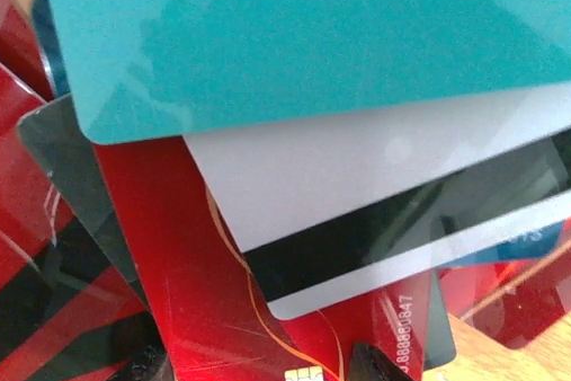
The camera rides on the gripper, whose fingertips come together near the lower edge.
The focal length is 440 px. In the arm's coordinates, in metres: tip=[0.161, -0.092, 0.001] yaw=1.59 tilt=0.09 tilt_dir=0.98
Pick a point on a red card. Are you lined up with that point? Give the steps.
Red card: at (247, 366)
Where the gripper would land: (260, 370)
Gap right in the picture ~ -0.003 m
Gap up in the picture ~ 0.006 m
Picture right, in the arm's axes = (cos(yaw), sin(yaw)) = (cos(1.59), sin(1.59)) = (-0.019, 1.000)
Picture up, in the arm's axes = (-sin(yaw), cos(yaw)) = (-1.000, -0.019)
Move = gap right * picture right + gap up * picture up = -0.003 * (-0.019, 1.000) + 0.006 * (-1.000, -0.019) = (-0.006, -0.003) m
Goal = tip + move = (0.161, -0.092) + (-0.006, -0.003) = (0.155, -0.095) m
Distance to move = sqrt((-0.006)**2 + (-0.003)**2) = 0.007 m
Lined up (within 0.02 m)? 0.007 < 0.02, so yes
